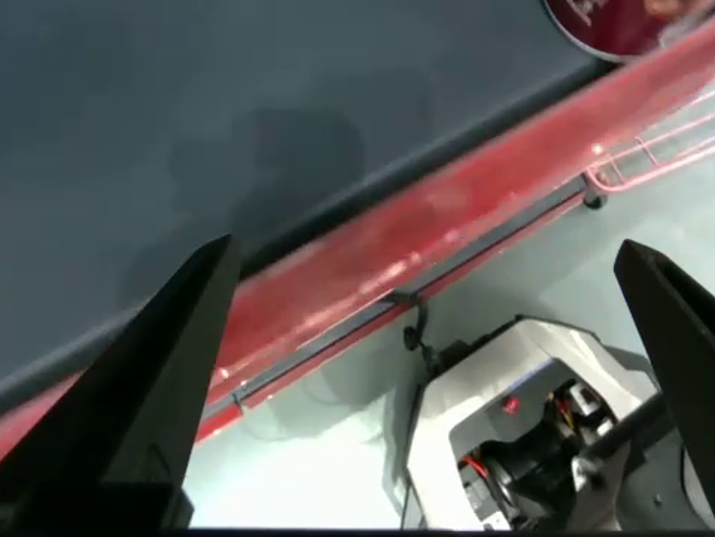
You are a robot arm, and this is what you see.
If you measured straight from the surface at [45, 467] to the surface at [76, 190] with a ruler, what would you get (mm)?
129mm

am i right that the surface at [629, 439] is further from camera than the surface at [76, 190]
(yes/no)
yes

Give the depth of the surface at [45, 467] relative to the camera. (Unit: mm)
69mm

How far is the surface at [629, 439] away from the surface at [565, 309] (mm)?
814mm

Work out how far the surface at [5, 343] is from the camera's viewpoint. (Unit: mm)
163mm

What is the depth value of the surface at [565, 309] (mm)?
1126mm

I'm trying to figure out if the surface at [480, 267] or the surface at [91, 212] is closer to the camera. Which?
the surface at [91, 212]

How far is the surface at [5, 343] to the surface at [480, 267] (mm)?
1022mm

